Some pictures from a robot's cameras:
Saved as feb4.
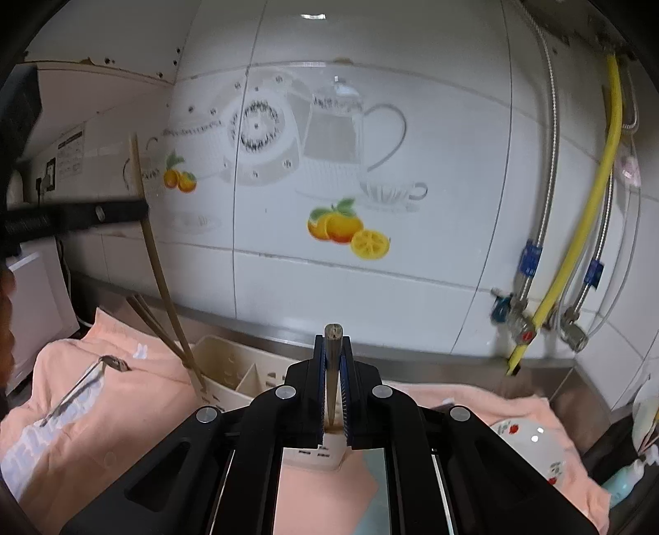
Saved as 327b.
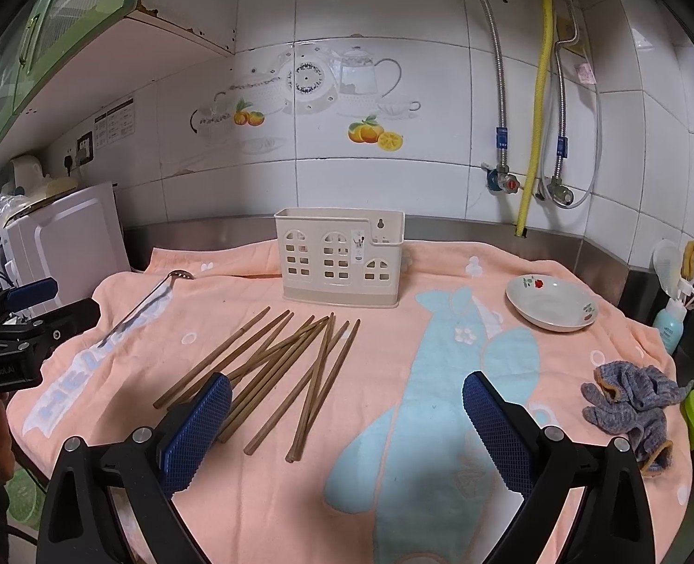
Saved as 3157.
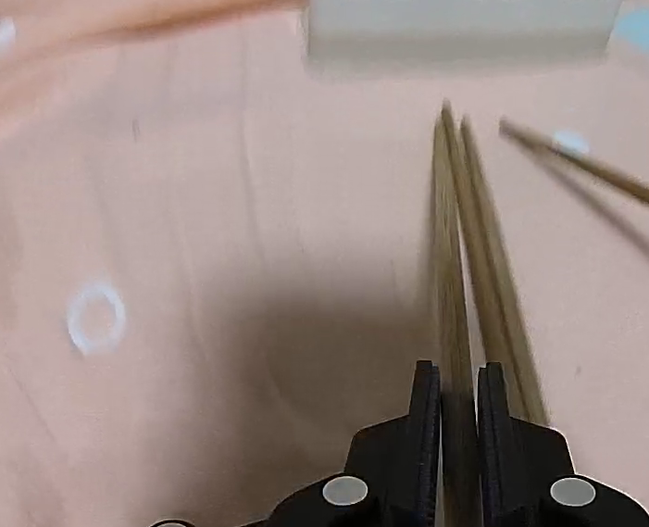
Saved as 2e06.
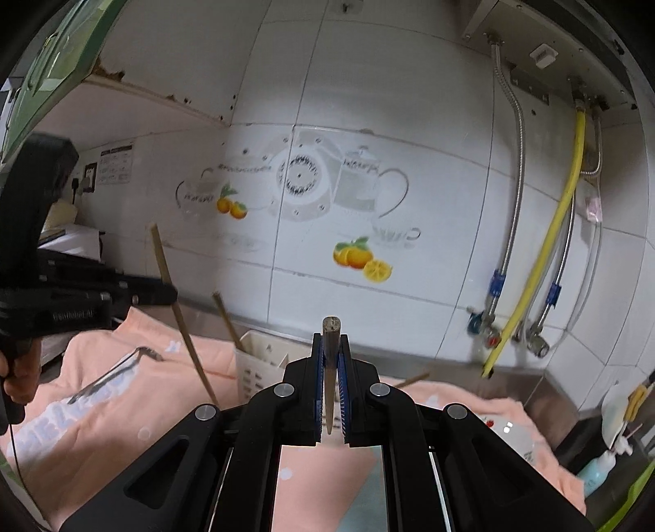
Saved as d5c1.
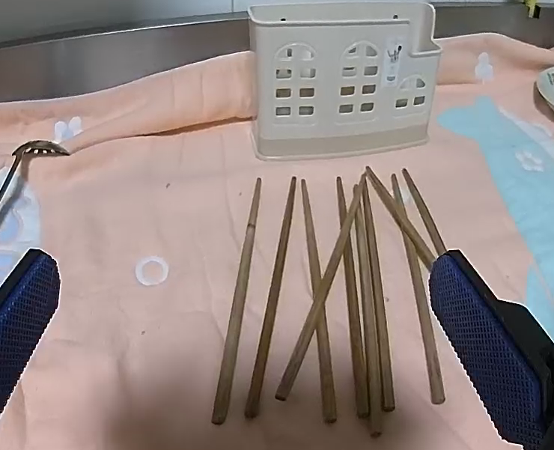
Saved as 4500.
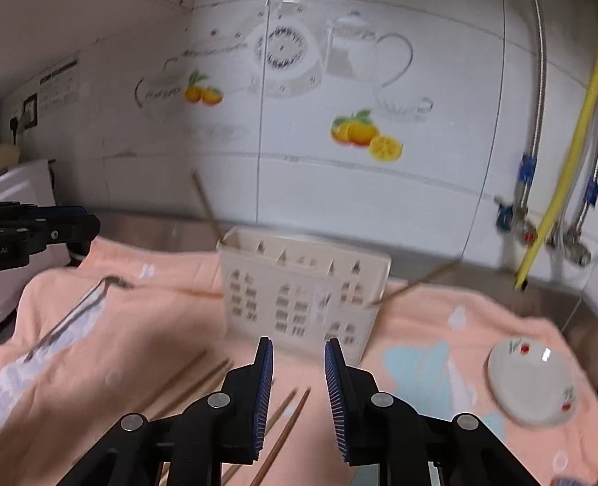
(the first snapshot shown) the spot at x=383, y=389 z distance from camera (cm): 7.9
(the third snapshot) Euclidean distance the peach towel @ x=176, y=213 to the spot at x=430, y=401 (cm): 15.9
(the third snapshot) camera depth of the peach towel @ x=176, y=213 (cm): 23.3
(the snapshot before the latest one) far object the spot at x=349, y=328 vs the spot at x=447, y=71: spot at x=447, y=71
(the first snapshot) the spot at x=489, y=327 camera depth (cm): 31.7
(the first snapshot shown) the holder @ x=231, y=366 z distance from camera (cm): 28.7
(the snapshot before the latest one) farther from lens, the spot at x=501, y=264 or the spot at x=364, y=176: spot at x=364, y=176
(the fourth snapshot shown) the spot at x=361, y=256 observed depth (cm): 40.6
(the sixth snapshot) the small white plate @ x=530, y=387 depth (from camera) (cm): 28.8
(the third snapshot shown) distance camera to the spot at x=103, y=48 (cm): 30.3
